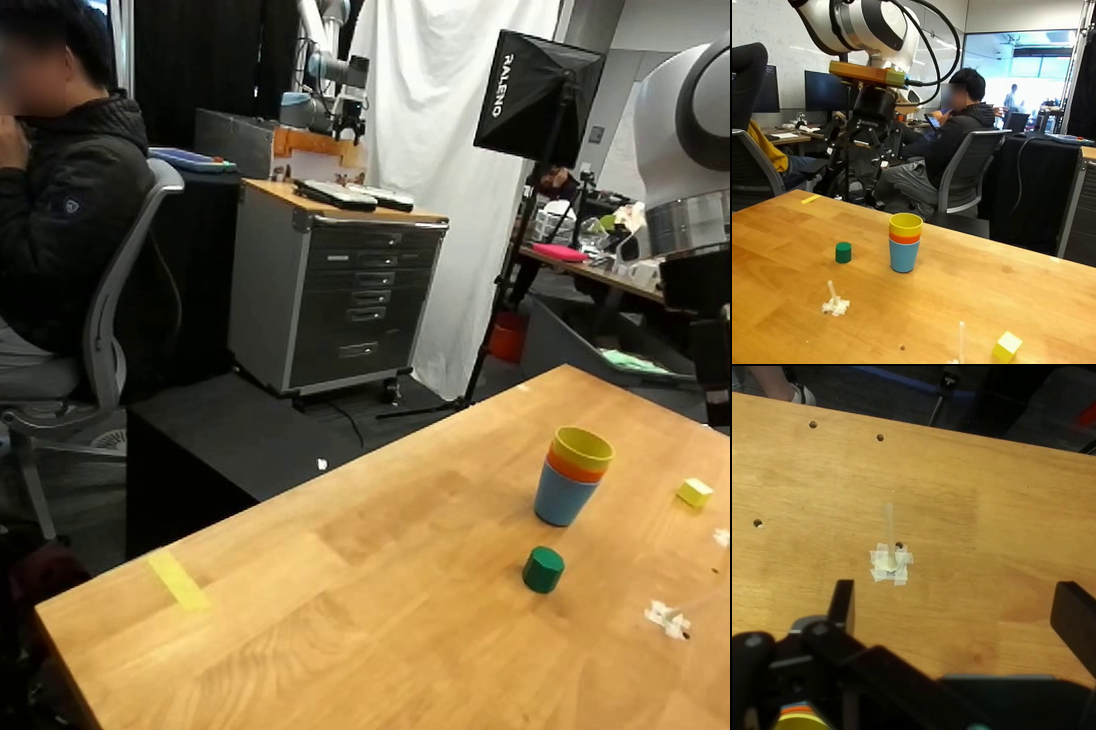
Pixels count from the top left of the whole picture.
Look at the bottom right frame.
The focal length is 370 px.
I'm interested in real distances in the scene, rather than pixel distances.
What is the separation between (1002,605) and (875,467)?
0.21 m

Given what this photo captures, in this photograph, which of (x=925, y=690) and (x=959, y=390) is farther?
(x=959, y=390)

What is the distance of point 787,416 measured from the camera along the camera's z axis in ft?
1.38

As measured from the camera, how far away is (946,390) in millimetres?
1310

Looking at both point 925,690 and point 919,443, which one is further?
point 919,443

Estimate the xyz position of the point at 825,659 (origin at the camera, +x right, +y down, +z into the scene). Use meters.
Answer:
(-0.024, 0.031, 0.100)

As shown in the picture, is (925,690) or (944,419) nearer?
(925,690)

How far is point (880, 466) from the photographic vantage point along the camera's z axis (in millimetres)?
431

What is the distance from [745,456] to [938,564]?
25.1 cm

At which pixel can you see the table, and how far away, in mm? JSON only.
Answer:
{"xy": [800, 578], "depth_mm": 395}

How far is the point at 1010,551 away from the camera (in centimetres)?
44.0

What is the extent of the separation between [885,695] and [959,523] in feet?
1.19

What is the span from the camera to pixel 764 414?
417 mm

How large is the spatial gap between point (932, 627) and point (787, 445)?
0.26m

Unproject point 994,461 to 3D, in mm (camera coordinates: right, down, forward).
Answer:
(95, -104, 456)

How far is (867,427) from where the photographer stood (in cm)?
43.6

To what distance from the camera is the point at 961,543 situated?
0.43m

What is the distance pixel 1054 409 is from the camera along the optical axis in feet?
4.69
